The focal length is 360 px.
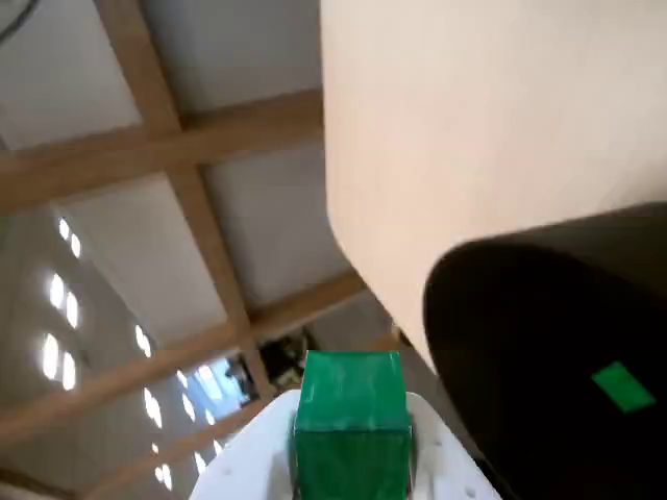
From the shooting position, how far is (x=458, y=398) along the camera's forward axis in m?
0.188

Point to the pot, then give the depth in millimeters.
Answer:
[542,333], 193 millimeters

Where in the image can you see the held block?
[348,416]

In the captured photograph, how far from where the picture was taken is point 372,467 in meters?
0.092

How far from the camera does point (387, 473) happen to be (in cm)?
9.3

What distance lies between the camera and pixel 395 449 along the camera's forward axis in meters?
0.091

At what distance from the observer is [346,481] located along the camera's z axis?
9.3 cm
